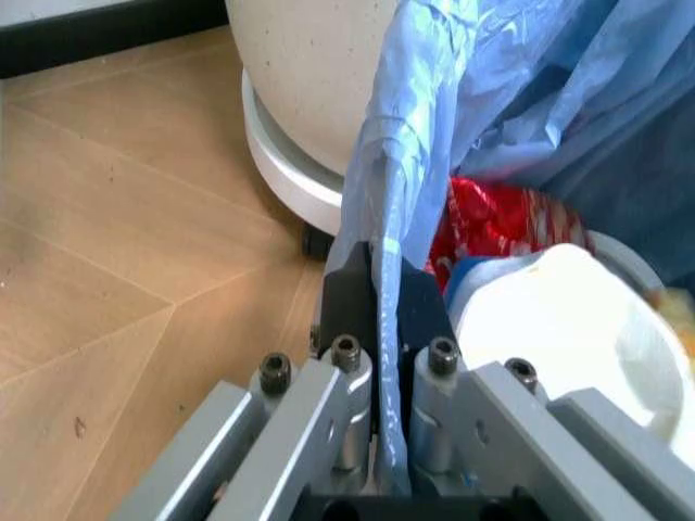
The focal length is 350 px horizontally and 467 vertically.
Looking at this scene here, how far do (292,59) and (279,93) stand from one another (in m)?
0.044

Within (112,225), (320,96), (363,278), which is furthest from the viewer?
(112,225)

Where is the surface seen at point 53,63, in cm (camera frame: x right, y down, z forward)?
(-49.8, -25.5, 59.6)

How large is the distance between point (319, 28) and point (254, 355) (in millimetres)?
288

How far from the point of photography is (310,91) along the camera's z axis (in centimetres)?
32.4

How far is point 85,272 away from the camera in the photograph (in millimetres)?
456

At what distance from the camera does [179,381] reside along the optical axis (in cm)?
41.3

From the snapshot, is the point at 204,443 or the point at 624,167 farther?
the point at 624,167

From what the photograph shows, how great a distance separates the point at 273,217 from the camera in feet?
1.701

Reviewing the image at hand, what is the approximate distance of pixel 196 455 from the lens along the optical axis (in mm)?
68

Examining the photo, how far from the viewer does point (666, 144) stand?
17.6 centimetres

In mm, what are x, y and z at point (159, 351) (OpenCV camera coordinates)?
(-225, 81, 424)

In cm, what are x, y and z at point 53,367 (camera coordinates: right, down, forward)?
(-33.9, 9.2, 40.5)

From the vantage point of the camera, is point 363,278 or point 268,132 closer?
point 363,278

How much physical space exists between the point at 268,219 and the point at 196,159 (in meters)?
0.146

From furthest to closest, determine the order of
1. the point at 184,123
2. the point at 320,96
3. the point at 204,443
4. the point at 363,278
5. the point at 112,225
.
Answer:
1. the point at 184,123
2. the point at 112,225
3. the point at 320,96
4. the point at 363,278
5. the point at 204,443

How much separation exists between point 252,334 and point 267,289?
5.2 centimetres

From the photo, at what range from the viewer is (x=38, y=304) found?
43.3 cm

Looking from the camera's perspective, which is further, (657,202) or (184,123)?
(184,123)

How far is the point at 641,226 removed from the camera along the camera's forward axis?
0.647 ft

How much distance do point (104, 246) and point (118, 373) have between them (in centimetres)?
14.4

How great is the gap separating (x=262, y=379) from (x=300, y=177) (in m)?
0.343

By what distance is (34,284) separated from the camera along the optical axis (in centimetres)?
44.3
